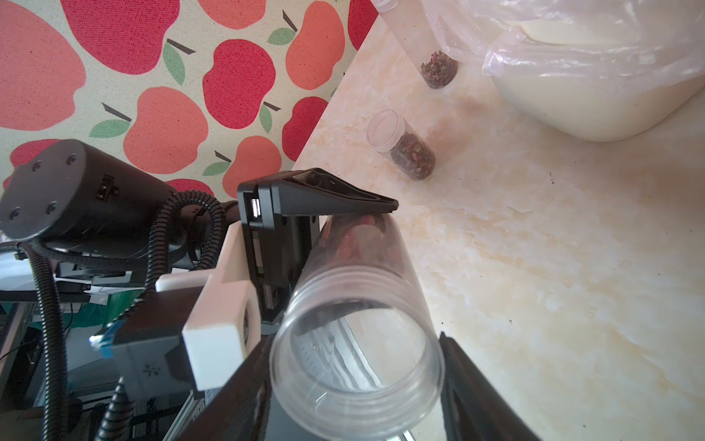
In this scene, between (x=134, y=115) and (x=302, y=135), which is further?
(x=302, y=135)

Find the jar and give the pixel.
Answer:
(355, 344)

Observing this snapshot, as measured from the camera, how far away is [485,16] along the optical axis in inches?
5.94

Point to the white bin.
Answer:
(571, 96)

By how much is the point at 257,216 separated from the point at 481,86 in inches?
15.26

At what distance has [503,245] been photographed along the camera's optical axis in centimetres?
31.1

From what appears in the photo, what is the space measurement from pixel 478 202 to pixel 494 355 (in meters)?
0.177

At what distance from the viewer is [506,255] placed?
1.004 feet

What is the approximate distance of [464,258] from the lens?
33.6 cm

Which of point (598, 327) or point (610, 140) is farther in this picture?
point (610, 140)

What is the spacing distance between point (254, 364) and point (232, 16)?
2.081ft

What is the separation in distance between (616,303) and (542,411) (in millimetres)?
124

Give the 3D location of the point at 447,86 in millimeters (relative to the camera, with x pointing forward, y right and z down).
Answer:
(422, 160, -202)

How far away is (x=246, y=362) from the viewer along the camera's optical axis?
0.078m

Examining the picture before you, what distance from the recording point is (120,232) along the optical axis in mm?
138

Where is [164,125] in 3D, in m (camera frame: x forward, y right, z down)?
(0.534, -0.413, -0.176)

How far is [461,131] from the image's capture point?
1.265ft

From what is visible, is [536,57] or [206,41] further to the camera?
[206,41]

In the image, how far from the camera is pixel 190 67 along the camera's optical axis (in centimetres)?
50.7
